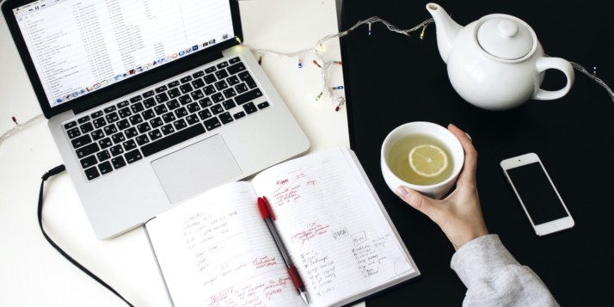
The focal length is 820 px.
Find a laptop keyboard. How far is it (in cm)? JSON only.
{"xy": [162, 117], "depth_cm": 118.1}
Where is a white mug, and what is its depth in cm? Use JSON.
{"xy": [435, 134], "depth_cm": 110.2}
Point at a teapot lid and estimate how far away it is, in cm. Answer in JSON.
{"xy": [505, 38], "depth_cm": 107.5}
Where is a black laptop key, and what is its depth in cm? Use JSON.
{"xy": [172, 139], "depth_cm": 116.3}
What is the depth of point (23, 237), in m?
1.12
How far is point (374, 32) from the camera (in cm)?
128.8
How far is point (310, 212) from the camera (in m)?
1.08
